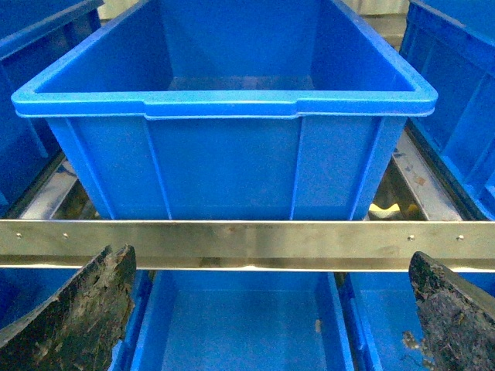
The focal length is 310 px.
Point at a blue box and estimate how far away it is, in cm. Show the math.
Location: (255, 110)
Edge pixels: (17, 110), (432, 110)
Size in pixels = 432 - 17 = 415 px
Actual size ≈ 33.9 cm
Depth = focal length × actual size / size in pixels = 310 × 33.9 / 415 = 25.3 cm
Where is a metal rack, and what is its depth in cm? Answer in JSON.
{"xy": [54, 229], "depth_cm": 32.6}
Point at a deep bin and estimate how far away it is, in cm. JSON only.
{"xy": [39, 30], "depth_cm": 43.9}
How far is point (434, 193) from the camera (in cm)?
38.3
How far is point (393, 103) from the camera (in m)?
0.242
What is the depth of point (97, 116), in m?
0.255
